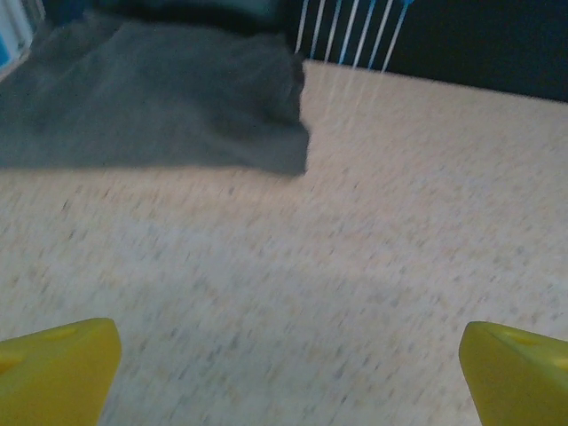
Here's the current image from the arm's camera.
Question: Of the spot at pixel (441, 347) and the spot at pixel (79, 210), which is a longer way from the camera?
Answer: The spot at pixel (79, 210) is the more distant one.

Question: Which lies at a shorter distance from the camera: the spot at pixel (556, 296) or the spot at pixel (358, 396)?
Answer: The spot at pixel (358, 396) sits closer.

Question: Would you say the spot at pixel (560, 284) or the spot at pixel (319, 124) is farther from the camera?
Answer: Farther: the spot at pixel (319, 124)

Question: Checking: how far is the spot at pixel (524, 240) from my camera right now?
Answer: It's 25.2 centimeters away.

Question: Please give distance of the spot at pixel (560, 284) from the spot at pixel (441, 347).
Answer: Just about 11.0 centimeters.

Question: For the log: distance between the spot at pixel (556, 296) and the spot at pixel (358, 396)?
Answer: Roughly 15.5 centimeters.

